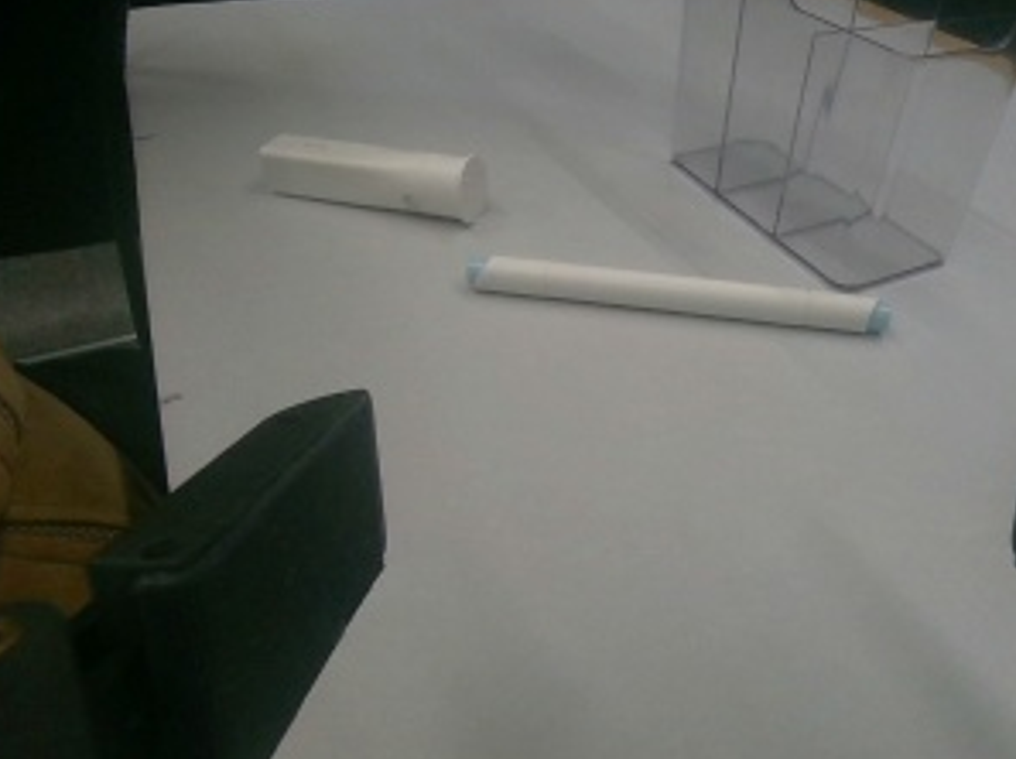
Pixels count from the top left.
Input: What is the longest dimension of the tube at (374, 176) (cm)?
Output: around 9.2 cm
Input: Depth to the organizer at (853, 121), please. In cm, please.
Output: around 24.4 cm
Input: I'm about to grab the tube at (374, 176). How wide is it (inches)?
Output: around 1.0 in
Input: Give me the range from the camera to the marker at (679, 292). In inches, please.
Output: around 10.0 in
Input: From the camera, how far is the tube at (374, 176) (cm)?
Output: around 28.8 cm
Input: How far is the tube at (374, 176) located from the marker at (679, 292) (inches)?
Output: around 5.1 in
